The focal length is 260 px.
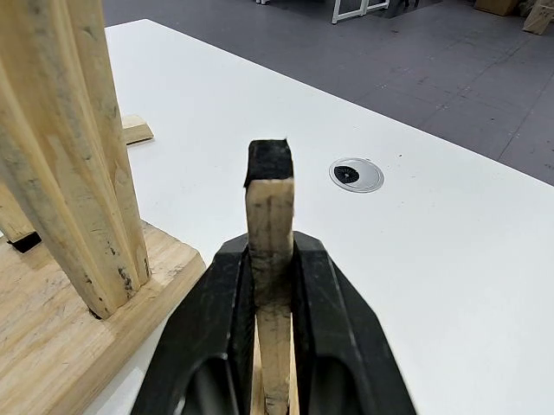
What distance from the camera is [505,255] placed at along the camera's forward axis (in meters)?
0.23

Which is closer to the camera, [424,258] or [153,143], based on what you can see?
[424,258]

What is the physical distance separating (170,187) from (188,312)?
9.23 inches

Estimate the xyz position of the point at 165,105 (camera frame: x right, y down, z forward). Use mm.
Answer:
(-157, -170, 378)

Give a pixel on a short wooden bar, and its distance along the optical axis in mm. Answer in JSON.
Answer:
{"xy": [269, 207], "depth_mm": 68}

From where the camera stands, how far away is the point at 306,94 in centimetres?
40.9

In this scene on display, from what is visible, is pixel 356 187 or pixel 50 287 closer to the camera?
pixel 50 287

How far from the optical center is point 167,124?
34.6 centimetres

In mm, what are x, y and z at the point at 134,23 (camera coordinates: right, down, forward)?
(-322, -459, 601)

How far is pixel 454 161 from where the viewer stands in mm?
314

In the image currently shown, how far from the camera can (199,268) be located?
0.20 meters

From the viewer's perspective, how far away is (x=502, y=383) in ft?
0.56

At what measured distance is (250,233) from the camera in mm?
72

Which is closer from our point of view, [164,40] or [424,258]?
[424,258]

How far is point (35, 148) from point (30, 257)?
0.14m

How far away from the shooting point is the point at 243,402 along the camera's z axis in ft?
0.20

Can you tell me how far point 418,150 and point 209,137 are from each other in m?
0.26

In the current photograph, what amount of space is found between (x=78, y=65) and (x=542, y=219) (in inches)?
14.86
